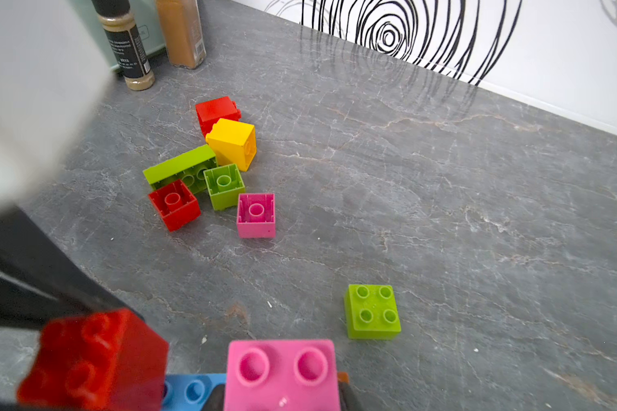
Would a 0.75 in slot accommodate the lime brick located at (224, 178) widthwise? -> No.
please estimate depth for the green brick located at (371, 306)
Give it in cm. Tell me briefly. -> Looking through the camera, the green brick located at (371, 306) is about 19.2 cm away.
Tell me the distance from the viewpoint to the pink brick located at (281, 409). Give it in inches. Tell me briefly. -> Along the camera's viewing axis, the pink brick located at (281, 409) is 2.9 in out.
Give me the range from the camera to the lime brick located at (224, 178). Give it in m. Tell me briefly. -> The distance between the lens and the lime brick located at (224, 178) is 0.253 m.
